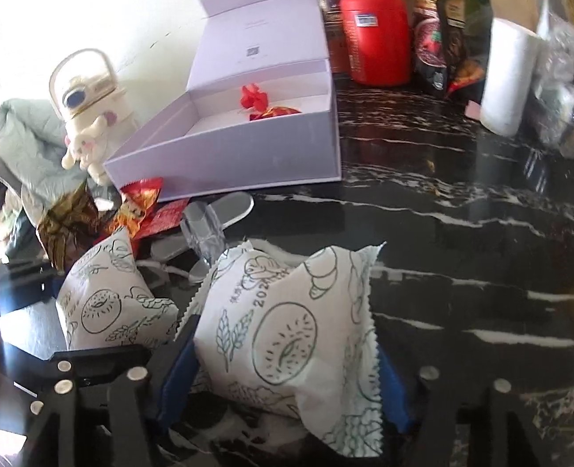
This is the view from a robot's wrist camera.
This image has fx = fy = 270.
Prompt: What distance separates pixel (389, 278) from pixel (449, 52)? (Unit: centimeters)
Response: ~34 cm.

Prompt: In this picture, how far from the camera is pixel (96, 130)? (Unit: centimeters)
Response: ~24 cm.

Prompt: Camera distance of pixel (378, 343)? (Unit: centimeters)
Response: ~9 cm.

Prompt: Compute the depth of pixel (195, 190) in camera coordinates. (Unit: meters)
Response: ~0.24 m.

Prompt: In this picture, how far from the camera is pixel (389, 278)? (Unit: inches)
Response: ~6 in.

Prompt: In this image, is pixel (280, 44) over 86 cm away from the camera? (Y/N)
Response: N.

